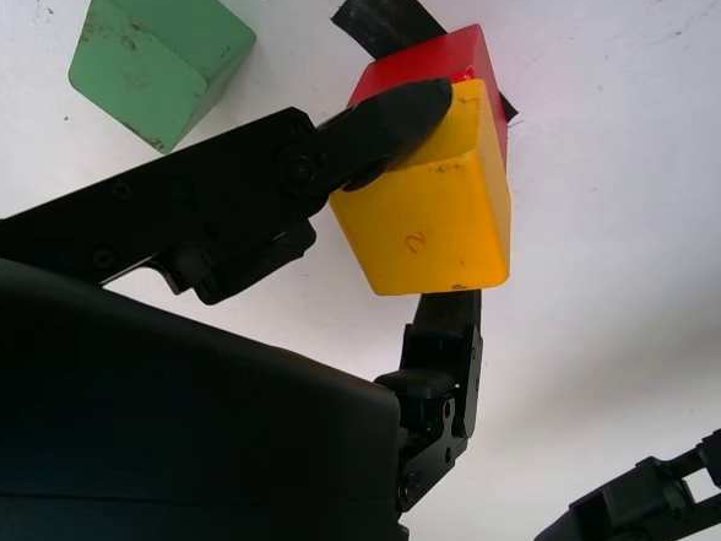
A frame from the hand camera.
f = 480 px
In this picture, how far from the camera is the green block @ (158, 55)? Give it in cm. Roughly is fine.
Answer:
18 centimetres.
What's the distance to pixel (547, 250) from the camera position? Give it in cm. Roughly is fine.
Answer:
26 centimetres.
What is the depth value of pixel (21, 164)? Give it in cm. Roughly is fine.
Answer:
31 centimetres.
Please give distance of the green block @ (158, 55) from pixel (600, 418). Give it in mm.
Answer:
362 millimetres.
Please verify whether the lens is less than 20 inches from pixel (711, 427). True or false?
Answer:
True.
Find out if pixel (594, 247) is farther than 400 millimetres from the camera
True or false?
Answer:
False.
